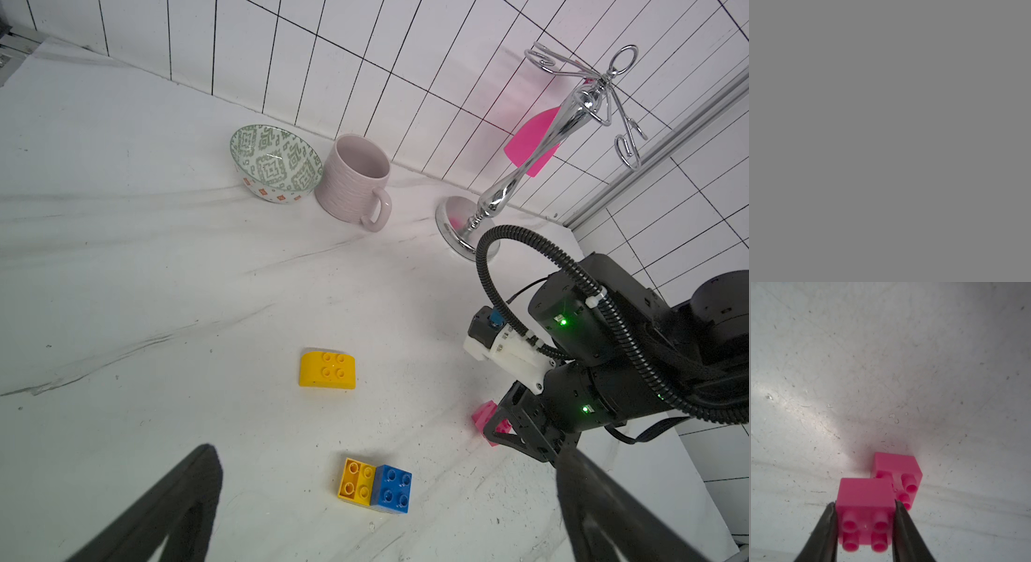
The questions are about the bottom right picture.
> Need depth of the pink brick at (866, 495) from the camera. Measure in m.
0.083
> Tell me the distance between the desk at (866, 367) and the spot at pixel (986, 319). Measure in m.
0.070
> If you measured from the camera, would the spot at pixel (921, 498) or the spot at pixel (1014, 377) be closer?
spot at pixel (1014, 377)
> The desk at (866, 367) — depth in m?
0.094
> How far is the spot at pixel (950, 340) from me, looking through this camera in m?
0.097
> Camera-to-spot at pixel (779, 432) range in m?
0.100
